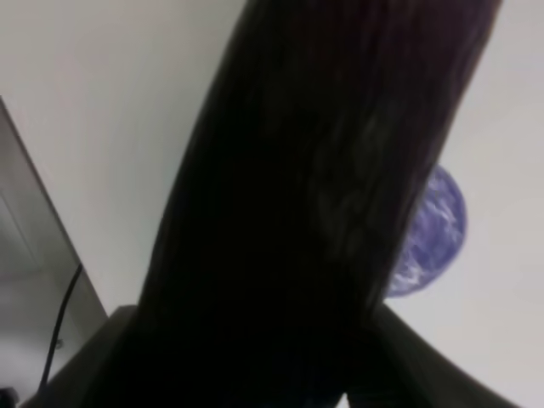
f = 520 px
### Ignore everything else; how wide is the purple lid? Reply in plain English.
I'd estimate 0.9 inches.

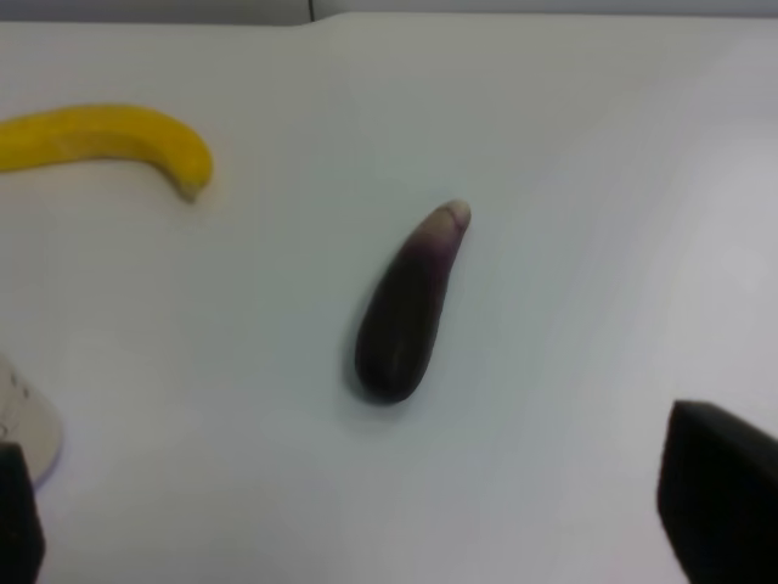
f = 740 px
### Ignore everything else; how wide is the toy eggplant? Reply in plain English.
I'd estimate 1.6 inches.

